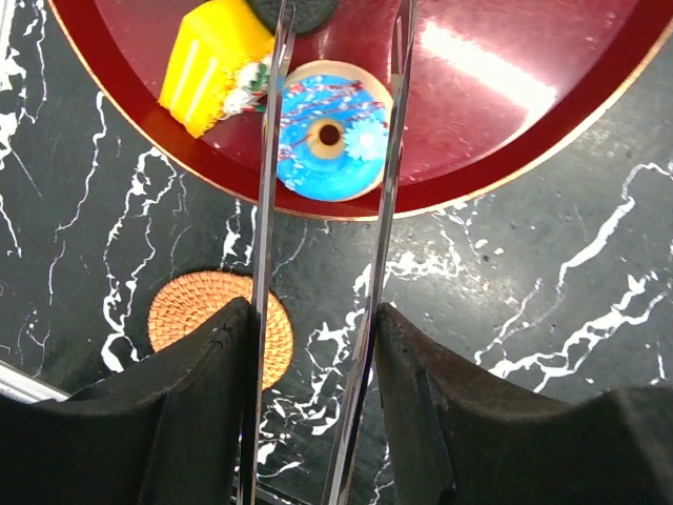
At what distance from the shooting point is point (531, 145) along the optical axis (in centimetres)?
22.7

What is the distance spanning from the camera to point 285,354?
0.993ft

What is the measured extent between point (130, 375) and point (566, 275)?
255mm

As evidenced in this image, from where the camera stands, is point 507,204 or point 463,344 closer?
point 507,204

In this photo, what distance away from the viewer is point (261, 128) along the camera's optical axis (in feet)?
0.82

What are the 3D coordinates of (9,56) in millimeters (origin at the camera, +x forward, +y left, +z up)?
(250, 186, 112)

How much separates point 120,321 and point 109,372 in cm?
4.9

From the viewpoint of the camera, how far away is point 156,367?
8.8 cm

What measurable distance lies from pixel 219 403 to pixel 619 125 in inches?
9.48

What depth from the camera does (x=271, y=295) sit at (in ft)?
0.95

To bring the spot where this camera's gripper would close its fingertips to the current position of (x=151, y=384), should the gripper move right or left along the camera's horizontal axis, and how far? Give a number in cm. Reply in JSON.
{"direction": "left", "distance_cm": 2.5}

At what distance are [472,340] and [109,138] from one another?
0.835 feet

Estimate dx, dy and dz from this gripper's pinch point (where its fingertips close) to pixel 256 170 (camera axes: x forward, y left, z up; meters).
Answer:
(0.108, 0.038, 0.065)

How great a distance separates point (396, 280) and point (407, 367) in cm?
18.8

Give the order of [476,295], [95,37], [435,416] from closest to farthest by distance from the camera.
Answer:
[435,416]
[95,37]
[476,295]

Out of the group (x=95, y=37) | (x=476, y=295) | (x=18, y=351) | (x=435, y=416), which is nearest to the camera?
(x=435, y=416)

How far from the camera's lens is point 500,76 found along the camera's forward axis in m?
0.23

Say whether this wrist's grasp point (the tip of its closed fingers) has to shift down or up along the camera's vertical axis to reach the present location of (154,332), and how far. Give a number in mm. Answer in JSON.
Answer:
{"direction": "down", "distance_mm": 36}

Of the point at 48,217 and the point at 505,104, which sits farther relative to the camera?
the point at 48,217

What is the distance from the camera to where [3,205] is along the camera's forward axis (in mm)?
286

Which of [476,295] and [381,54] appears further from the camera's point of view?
[476,295]

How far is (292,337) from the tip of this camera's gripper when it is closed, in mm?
160

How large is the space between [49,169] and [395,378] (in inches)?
10.49

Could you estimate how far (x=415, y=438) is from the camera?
0.283 feet

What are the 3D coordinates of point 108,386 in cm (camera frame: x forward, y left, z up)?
(7.8, 4.0, -2.4)

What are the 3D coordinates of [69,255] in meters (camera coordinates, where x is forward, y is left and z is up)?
(0.295, 0.178, -0.002)

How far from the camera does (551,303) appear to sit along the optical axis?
27.8 cm
